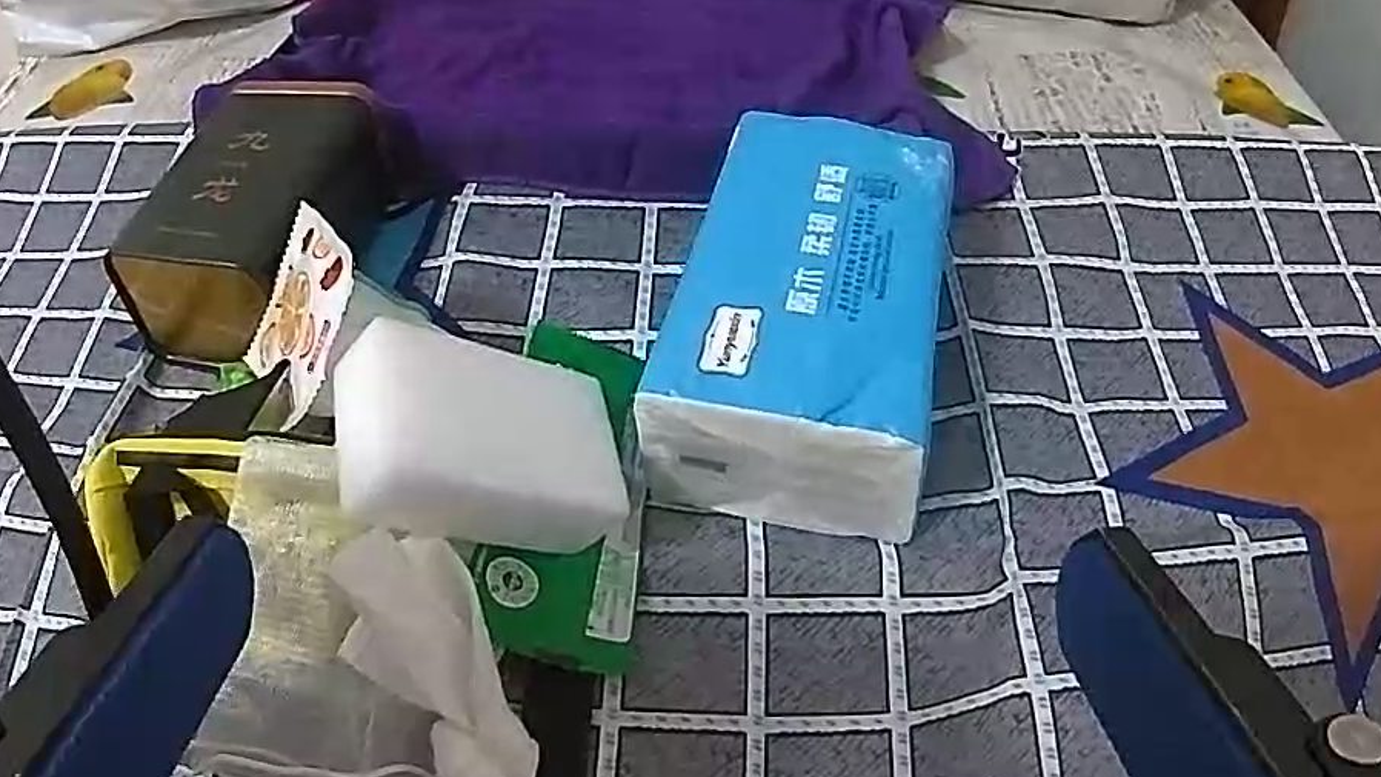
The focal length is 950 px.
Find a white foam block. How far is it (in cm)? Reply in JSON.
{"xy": [462, 443], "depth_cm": 24.5}
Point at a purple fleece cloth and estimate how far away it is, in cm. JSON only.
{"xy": [555, 60], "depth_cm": 51.8}
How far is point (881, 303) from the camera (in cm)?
29.5
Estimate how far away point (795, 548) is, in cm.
29.6
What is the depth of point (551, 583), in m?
0.275
